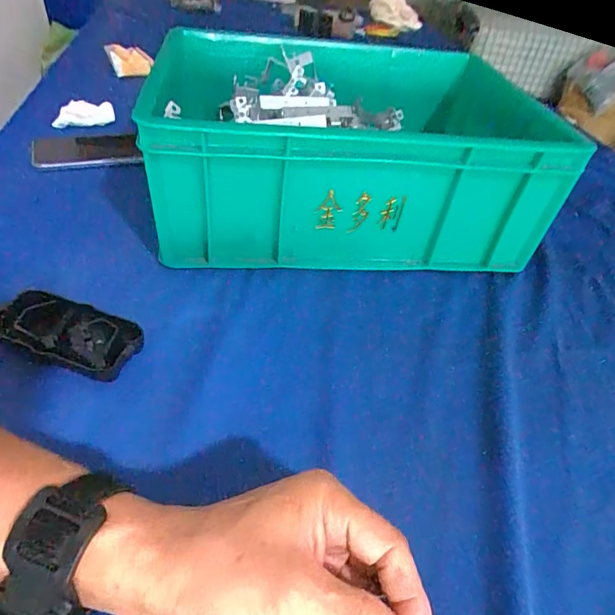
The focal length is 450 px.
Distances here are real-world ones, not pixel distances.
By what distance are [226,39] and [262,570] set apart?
54.1 cm

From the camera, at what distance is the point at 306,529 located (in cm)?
20.0

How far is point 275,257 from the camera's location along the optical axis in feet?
1.46

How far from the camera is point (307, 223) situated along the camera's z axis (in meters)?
0.43

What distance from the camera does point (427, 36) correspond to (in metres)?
1.23

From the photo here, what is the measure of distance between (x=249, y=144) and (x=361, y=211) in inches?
4.91

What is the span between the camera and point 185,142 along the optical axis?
0.35 m

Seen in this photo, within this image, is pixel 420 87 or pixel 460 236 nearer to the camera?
pixel 460 236

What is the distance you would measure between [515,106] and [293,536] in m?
0.64

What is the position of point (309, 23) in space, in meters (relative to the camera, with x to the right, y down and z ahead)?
(0.004, -0.734, 1.149)

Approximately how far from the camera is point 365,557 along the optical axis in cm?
20.6

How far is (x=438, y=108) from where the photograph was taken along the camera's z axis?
613mm

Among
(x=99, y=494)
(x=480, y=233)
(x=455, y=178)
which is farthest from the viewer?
(x=480, y=233)

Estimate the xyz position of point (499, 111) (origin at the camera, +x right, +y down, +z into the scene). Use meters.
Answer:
(0.267, -0.273, 0.620)

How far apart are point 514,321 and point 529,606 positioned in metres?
0.26

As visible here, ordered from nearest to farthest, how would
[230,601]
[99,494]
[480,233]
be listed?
[230,601] → [99,494] → [480,233]

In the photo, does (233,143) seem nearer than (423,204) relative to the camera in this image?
Yes

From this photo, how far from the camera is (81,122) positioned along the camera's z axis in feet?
2.15

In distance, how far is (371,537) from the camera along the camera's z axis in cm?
20.5

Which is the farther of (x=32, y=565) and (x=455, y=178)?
(x=455, y=178)

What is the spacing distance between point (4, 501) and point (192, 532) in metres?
0.09

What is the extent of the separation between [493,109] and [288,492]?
2.002 feet

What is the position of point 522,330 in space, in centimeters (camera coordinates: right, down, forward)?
(21.5, 2.3, 44.5)
